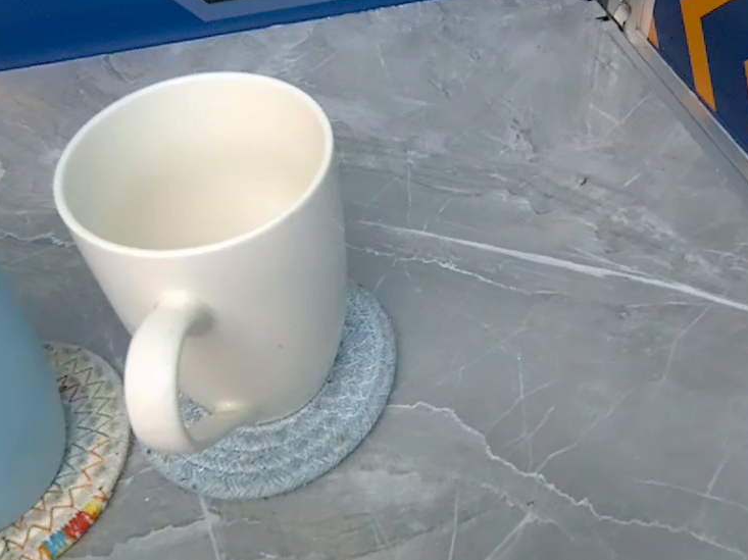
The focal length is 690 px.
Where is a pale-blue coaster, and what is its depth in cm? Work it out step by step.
Pixel: (336, 413)
Opposite edges: (197, 494), (394, 335)
Apparent size = √((394 - 197)² + (494 - 335)²) = 253 px
True size ≈ 9.5 cm
Depth = focal length · true size / apparent size = 690 · 9.5 / 253 = 25.9 cm
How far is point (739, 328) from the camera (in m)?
0.302
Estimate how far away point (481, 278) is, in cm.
32.3
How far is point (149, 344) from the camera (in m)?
0.176
